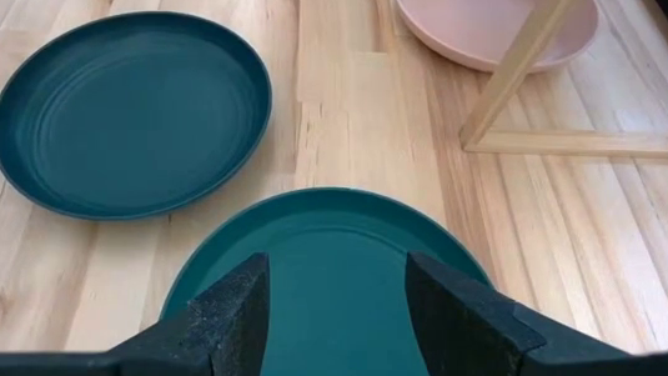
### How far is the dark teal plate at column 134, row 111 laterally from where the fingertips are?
Left by 14.5 centimetres

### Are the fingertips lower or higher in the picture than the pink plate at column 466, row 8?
Lower

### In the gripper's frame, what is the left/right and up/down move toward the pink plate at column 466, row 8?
Right by 15.6 centimetres and up by 9.3 centimetres

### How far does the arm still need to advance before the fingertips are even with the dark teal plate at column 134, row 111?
22.6 centimetres

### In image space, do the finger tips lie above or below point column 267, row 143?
Below

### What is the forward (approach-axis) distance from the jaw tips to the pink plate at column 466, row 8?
36.2 centimetres

